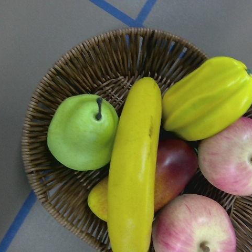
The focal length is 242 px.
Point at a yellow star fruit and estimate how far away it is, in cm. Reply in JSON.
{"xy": [209, 96], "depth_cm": 20.8}
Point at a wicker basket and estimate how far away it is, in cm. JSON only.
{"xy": [65, 68], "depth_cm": 24.2}
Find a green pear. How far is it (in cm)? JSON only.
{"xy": [80, 131], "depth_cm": 20.1}
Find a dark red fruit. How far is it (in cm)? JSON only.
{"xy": [174, 165], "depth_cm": 22.8}
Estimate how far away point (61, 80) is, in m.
0.247
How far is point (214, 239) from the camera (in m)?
0.210
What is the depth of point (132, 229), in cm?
17.9
